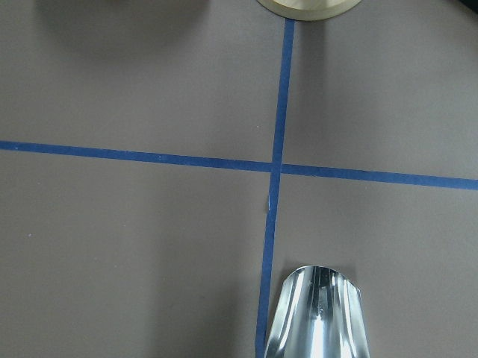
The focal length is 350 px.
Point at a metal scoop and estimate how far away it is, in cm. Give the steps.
Pixel: (317, 324)
Opposite edges: (275, 312), (361, 312)
Size in pixels = 361 − 275 = 86 px
Real size ≈ 8.0 cm
Distance = focal length × real size ÷ size in pixels = 350 × 8.0 ÷ 86 = 32.6 cm
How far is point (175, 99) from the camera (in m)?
0.369
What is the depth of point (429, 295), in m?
0.332
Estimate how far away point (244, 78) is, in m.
0.363
